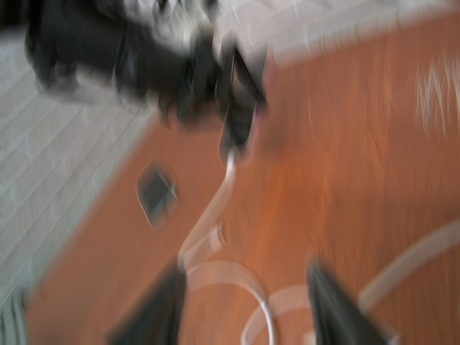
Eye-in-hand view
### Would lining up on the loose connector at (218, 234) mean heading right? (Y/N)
N

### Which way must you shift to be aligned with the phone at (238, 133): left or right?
left

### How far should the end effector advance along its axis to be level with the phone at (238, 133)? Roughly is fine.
19 cm

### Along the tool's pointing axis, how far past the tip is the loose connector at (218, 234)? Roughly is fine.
17 cm

